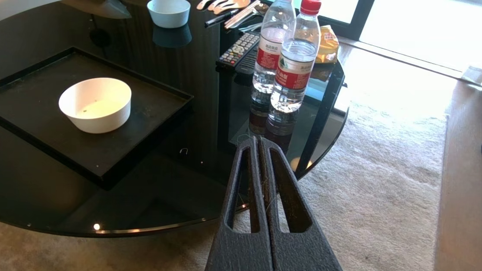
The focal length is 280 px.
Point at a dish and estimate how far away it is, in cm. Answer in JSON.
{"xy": [95, 104], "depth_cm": 52.6}
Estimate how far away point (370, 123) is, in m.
1.270
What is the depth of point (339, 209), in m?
0.965
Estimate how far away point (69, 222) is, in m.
0.380
